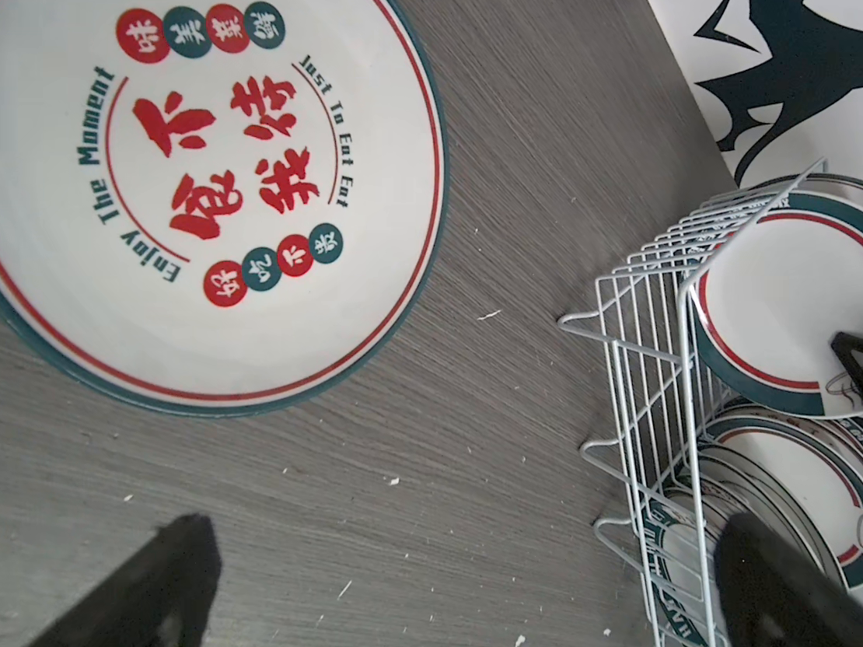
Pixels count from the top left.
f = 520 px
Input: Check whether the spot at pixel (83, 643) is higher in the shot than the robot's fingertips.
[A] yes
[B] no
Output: [B]
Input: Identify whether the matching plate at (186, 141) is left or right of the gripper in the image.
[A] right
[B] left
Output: [B]
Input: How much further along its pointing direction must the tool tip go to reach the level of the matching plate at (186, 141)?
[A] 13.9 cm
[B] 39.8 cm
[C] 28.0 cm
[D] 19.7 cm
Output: [A]
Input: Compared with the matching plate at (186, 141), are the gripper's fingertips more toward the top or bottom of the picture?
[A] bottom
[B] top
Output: [A]
